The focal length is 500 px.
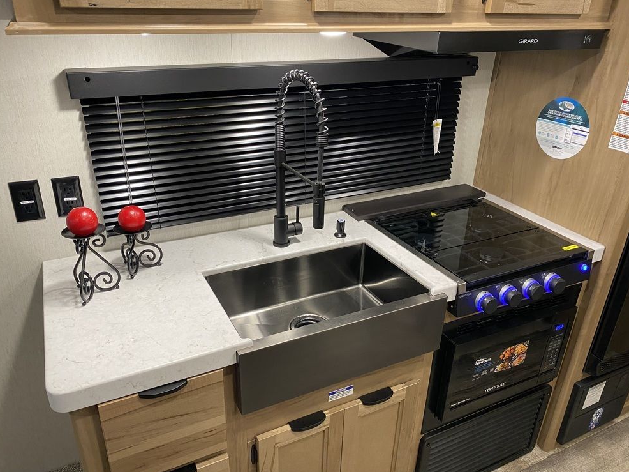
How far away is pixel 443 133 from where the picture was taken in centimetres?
214

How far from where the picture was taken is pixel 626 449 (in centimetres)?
223

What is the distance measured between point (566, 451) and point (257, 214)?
1730 millimetres

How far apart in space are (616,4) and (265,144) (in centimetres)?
127

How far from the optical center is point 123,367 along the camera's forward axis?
3.83 ft

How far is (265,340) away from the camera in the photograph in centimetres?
130

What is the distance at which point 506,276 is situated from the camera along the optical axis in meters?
1.67

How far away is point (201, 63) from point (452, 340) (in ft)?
4.00

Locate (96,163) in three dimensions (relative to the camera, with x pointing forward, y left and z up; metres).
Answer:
(1.57, 0.68, 0.23)

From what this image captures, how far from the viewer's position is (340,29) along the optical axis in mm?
1332

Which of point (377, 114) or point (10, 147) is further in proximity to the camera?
point (377, 114)

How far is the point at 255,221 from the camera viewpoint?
1.91m

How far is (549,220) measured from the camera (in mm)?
2034

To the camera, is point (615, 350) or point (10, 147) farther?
point (615, 350)

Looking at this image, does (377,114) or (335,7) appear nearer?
(335,7)

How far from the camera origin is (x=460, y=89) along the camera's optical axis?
2101 mm

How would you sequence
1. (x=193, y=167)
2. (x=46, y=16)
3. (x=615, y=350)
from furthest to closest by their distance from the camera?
(x=615, y=350) > (x=193, y=167) > (x=46, y=16)

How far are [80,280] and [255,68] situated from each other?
85 cm

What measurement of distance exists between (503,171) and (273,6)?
1360 millimetres

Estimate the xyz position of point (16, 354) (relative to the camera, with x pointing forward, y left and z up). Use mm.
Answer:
(1741, 1035, -412)

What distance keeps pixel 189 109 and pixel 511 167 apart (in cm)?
137

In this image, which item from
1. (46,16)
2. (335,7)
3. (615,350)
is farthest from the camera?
(615,350)

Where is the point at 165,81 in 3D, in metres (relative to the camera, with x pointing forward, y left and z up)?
(1.52, 0.45, 0.47)
